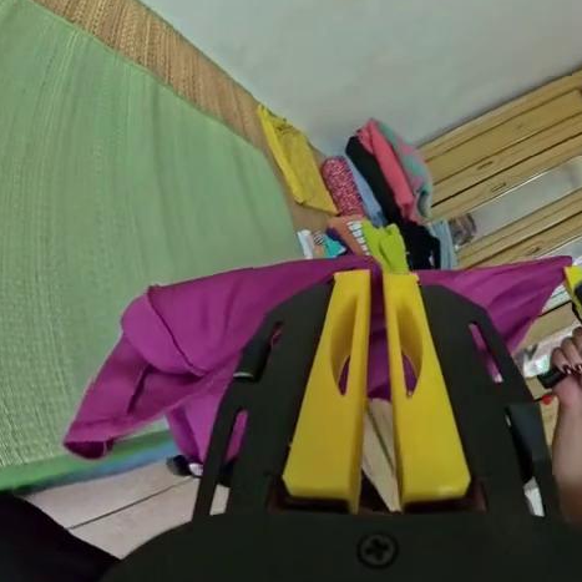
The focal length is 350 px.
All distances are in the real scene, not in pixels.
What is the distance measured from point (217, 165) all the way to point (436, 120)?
48.72 inches

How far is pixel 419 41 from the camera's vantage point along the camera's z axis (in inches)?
39.45

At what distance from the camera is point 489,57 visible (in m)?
1.12

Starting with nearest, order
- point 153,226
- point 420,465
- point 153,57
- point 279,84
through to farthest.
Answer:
1. point 420,465
2. point 153,226
3. point 153,57
4. point 279,84

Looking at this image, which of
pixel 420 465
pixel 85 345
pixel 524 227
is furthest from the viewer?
pixel 524 227

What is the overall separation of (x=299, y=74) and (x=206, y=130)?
0.50m

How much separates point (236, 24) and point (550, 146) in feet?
4.81

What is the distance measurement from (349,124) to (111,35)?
1.01 meters

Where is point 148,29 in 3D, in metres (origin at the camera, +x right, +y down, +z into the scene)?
(-0.375, -0.602, 0.677)

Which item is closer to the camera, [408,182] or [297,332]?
[297,332]

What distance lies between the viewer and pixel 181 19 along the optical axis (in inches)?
29.74

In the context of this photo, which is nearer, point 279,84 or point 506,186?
point 279,84

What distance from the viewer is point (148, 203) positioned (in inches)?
20.89

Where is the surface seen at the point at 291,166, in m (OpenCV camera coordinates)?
(-0.010, -0.397, 1.097)

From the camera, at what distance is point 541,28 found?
955 millimetres

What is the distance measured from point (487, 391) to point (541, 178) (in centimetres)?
178.4

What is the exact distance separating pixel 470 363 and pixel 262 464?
0.06 metres

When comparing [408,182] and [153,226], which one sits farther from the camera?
[408,182]

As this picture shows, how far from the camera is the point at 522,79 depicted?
1.27 m

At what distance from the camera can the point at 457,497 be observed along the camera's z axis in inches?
2.22

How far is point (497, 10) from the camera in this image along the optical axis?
882 mm

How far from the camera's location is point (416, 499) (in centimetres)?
5.8

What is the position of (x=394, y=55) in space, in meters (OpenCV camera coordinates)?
(0.327, -0.844, 1.050)
